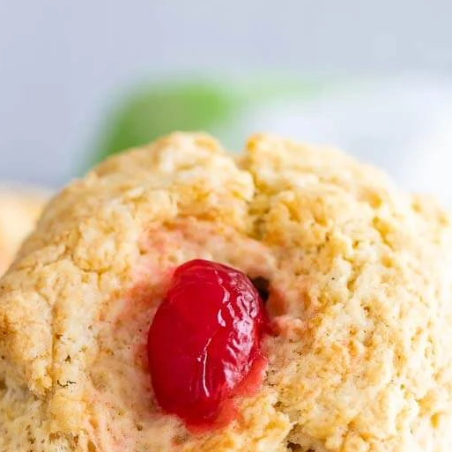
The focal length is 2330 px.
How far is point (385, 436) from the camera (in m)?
0.311
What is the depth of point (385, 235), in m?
0.325
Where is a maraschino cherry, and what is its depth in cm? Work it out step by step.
Location: (206, 342)
Opposite edges: (191, 427), (220, 264)
Span in pixels = √((220 − 191)² + (427 − 264)²) = 166 px
Physical span ≈ 2.2 cm
Distance from the camera = focal length × physical span ÷ span in pixels = 2330 × 2.2 ÷ 166 = 30.9 cm
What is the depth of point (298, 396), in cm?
31.1
